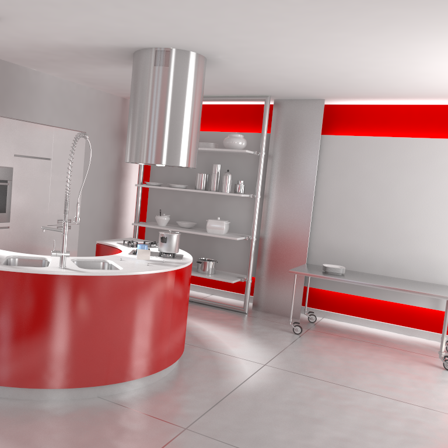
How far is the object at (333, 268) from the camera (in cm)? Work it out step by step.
Endpoints: (322, 267), (345, 269)
True size ≈ 24.5 cm
Size in the image = √((345 - 322)² + (269 - 267)²) = 23 px
Focal length ≈ 520 px
Depth = focal length · true size / size in the image = 520 · 24.5 / 23 = 553.9 cm
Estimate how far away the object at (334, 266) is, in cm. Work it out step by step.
Endpoints: (322, 266), (345, 266)
True size ≈ 23.8 cm
Size in the image = 345 - 322 = 23 px
Depth = focal length · true size / size in the image = 520 · 23.8 / 23 = 538.1 cm
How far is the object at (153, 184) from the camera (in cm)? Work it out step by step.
Endpoints: (144, 183), (162, 184)
True size ≈ 23.4 cm
Size in the image = √((162 - 144)² + (184 - 183)²) = 18 px
Depth = focal length · true size / size in the image = 520 · 23.4 / 18 = 676.0 cm
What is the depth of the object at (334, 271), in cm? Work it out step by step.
Endpoints: (322, 270), (345, 271)
True size ≈ 24.6 cm
Size in the image = √((345 - 322)² + (271 - 270)²) = 23 px
Depth = focal length · true size / size in the image = 520 · 24.6 / 23 = 556.2 cm
